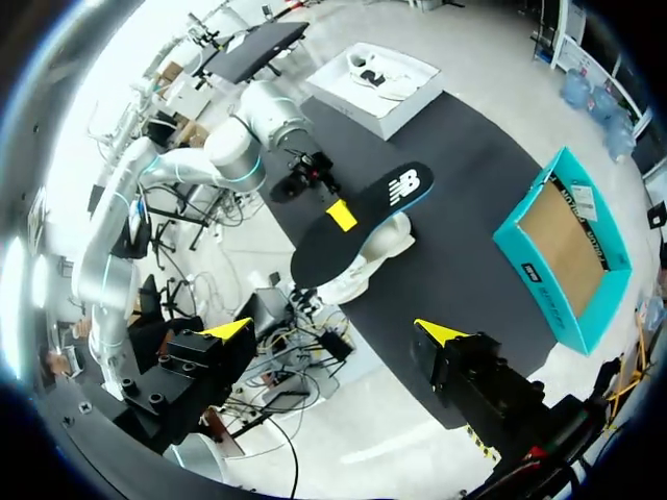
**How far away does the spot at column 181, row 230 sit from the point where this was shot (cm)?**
The depth is 215.7 cm.

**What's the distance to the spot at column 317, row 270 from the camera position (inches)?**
Depth: 12.7 in.

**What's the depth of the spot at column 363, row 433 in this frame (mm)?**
Looks like 1148 mm.

